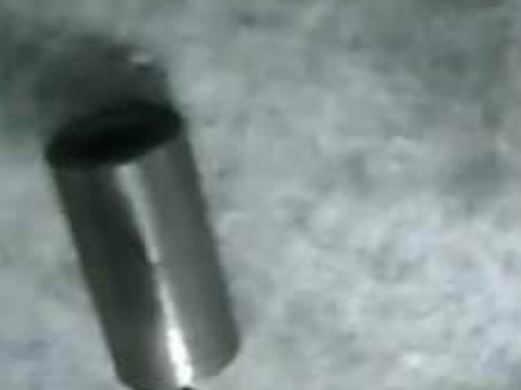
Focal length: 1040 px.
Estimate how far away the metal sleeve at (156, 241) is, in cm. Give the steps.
Actual span ≈ 1.8 cm
Edges: (82, 265), (212, 224)
Span in the image = √((212 - 82)² + (265 - 224)²) = 136 px
Depth = focal length × actual span / span in the image = 1040 × 1.8 / 136 = 13.8 cm
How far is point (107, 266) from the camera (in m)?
0.133
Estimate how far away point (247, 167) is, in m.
0.135
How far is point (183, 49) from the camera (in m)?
0.128
